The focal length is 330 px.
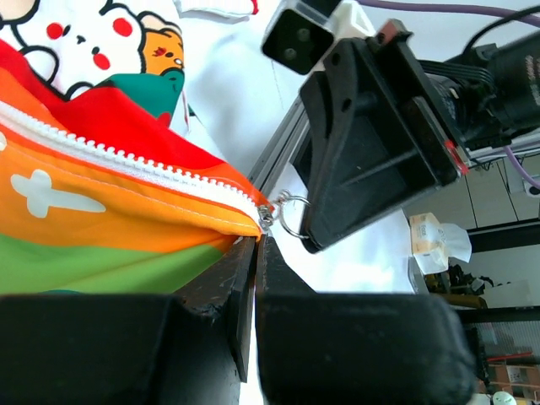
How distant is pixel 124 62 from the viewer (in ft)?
0.704

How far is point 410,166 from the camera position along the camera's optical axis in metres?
0.179

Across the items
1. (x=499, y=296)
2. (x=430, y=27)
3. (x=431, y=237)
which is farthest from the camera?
(x=499, y=296)

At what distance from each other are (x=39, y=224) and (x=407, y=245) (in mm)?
874

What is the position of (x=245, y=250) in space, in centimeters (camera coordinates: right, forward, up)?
(-0.9, 12.2, -1.6)

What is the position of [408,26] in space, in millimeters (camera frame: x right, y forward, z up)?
(262, 620, 338)

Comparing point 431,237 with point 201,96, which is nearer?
point 201,96

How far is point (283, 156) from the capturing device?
1.360 feet

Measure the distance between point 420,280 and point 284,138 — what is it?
62.6cm

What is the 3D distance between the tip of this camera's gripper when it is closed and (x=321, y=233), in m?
0.030

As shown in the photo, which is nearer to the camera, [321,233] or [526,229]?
[321,233]

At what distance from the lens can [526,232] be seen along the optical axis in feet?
11.058

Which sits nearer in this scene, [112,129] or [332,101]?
[112,129]

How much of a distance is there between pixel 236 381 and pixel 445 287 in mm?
6006

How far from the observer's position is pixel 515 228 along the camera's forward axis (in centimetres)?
337.8

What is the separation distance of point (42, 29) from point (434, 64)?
24.8cm

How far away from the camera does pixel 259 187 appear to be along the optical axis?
355mm

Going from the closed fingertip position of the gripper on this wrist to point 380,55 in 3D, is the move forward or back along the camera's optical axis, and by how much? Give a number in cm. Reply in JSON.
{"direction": "forward", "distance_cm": 4.3}

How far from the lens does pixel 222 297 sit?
3.09 inches

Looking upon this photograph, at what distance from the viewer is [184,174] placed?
0.438 ft

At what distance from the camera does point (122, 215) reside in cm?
13.2

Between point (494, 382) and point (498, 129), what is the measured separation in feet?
17.604

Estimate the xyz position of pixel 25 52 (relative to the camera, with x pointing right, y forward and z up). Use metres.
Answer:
(-0.139, 0.187, 0.087)

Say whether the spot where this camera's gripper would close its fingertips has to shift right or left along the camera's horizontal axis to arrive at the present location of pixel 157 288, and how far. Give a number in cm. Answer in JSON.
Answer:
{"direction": "left", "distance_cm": 4.0}

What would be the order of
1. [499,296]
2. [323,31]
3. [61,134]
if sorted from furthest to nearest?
[499,296], [323,31], [61,134]

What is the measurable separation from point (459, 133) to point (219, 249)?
0.467 ft

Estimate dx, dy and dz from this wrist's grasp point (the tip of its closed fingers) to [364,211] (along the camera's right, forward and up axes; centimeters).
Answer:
(5.3, 1.5, 1.4)
